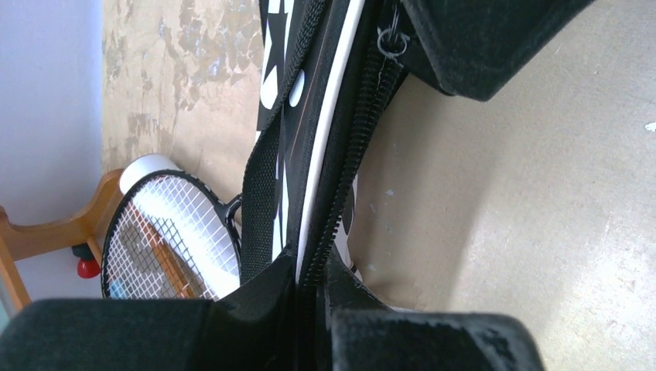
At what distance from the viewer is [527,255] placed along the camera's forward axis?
0.754 ft

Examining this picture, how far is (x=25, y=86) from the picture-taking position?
0.43 m

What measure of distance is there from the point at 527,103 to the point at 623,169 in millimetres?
67

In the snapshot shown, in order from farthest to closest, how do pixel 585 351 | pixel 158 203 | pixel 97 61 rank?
pixel 97 61, pixel 158 203, pixel 585 351

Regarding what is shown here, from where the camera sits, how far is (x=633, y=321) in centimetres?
20.6

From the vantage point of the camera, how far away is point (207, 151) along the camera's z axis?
0.38m

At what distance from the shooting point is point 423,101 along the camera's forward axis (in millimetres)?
249

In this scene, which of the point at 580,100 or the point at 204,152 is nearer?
the point at 580,100

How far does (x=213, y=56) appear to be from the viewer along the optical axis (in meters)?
0.35

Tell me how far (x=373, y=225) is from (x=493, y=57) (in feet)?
0.74

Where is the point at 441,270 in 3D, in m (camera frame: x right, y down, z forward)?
(0.086, 0.065, 0.264)

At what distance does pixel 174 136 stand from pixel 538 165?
38.9cm

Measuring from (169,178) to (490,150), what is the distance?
0.29 metres

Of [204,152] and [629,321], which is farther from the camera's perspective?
[204,152]

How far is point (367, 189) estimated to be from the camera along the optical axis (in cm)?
28.6

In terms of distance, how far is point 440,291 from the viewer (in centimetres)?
26.8

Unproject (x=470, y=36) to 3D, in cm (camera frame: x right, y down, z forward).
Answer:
(2.8, -3.1, 6.7)
